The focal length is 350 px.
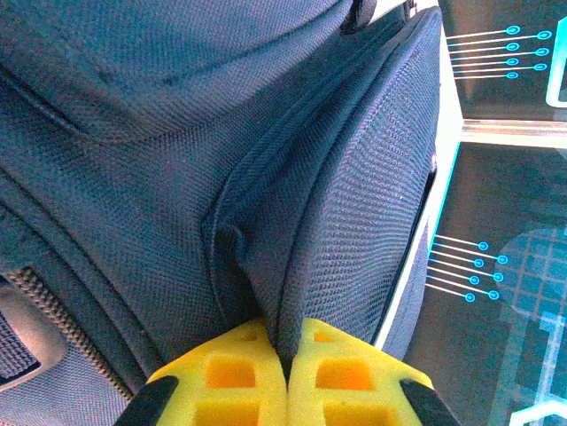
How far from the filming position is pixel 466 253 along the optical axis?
72.1cm

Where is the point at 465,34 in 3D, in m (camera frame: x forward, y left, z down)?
(0.544, -0.293, -0.282)

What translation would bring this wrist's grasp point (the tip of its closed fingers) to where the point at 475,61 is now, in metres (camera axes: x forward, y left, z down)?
(0.497, -0.332, -0.293)

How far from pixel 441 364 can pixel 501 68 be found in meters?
0.565

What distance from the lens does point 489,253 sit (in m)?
0.699

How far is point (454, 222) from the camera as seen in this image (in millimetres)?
750

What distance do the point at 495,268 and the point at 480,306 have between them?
0.082 metres

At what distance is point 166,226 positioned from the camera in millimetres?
76

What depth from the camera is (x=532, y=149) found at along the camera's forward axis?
2.280 feet

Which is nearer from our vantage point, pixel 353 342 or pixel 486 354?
pixel 353 342

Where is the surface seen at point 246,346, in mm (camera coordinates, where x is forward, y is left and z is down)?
(75, 7, 29)

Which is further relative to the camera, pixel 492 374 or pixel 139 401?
pixel 492 374

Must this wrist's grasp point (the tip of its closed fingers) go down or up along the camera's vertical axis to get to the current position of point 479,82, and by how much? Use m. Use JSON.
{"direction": "up", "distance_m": 0.274}

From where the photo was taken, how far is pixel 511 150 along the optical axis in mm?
717

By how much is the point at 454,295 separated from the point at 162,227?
76.7cm

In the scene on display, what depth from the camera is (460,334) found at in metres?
0.694

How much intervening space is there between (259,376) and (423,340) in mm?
770

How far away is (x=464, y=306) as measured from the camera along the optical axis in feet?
2.300

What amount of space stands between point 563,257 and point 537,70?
337 mm

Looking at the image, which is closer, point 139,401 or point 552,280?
point 139,401

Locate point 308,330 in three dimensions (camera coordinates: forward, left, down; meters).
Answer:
(0.083, -0.007, 0.028)

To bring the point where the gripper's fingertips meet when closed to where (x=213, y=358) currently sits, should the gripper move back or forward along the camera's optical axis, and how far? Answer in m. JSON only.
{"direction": "back", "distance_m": 0.022}

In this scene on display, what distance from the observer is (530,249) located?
0.662m

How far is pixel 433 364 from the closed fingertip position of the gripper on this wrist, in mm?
743

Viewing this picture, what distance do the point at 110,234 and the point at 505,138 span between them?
32.99 inches
